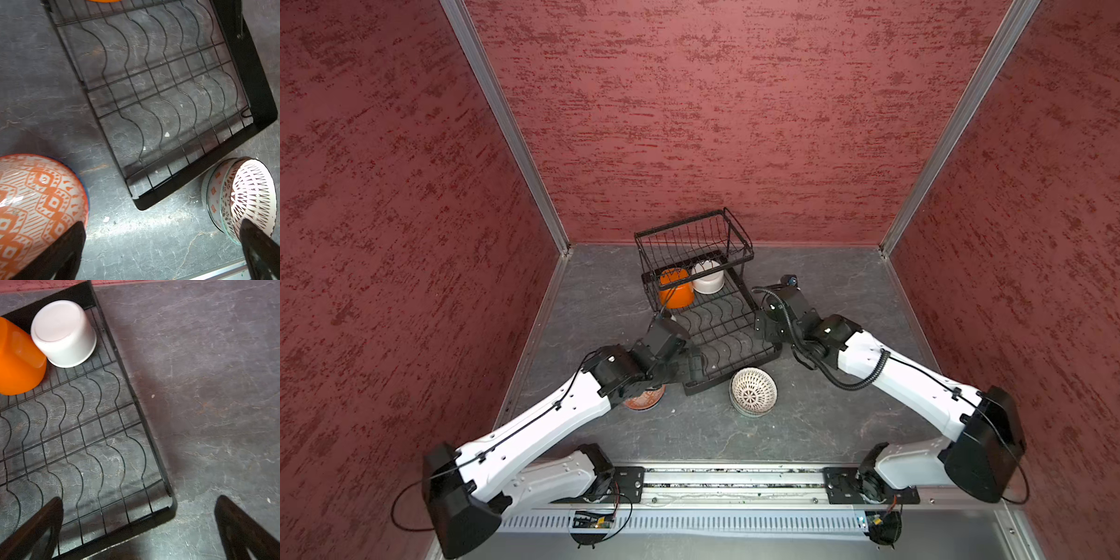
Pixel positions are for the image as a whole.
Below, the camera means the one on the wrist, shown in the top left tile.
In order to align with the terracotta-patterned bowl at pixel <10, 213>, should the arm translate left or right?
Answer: Left.
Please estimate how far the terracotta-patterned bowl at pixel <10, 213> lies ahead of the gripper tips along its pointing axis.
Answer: Close to 6.5 cm.
